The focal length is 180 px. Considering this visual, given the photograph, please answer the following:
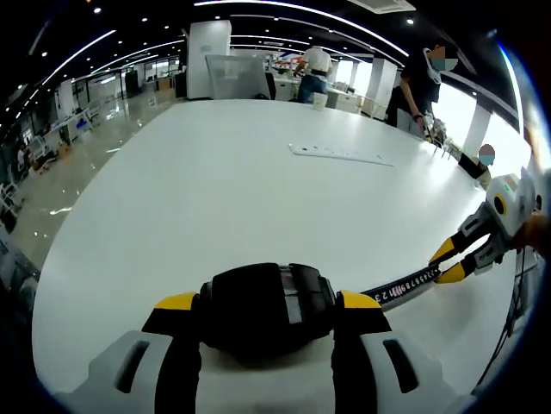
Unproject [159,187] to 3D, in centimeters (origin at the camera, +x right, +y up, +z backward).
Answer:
(-18.7, 3.2, -26.0)

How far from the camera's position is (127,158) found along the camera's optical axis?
0.34 metres

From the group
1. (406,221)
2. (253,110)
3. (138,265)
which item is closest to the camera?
(138,265)

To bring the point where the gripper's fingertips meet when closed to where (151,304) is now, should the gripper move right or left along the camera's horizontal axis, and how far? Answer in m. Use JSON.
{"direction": "left", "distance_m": 0.123}

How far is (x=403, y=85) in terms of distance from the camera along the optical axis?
0.86 metres

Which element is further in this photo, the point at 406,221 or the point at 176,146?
the point at 176,146

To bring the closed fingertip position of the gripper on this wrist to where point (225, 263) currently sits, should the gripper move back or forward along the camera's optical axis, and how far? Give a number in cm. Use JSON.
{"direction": "forward", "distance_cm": 6.5}

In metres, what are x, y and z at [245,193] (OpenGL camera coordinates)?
(-0.038, 0.019, -0.264)

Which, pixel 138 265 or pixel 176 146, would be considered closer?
pixel 138 265

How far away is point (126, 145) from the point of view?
394mm

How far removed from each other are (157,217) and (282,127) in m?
0.43

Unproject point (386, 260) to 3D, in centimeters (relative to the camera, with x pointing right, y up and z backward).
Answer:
(15.2, -7.1, -19.6)

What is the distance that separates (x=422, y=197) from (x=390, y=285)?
29.9 centimetres

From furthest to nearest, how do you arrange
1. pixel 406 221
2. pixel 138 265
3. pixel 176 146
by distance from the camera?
pixel 176 146 > pixel 406 221 > pixel 138 265

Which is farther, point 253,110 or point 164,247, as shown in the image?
point 253,110

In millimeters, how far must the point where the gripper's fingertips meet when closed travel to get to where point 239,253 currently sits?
86

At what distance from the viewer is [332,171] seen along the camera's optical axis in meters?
0.34

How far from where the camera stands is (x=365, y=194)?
29.6cm

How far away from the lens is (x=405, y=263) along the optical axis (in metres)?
0.19

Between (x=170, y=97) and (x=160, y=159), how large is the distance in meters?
5.62

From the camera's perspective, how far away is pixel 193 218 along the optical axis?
0.723 feet

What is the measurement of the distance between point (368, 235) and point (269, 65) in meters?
6.00

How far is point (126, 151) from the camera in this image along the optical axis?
0.36 m

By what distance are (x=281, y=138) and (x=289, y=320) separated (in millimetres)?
430

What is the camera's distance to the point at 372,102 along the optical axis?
4280 millimetres

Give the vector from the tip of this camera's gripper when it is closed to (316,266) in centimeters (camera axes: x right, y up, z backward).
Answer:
(4.6, -0.8, -7.1)

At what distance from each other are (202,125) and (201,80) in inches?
206.45
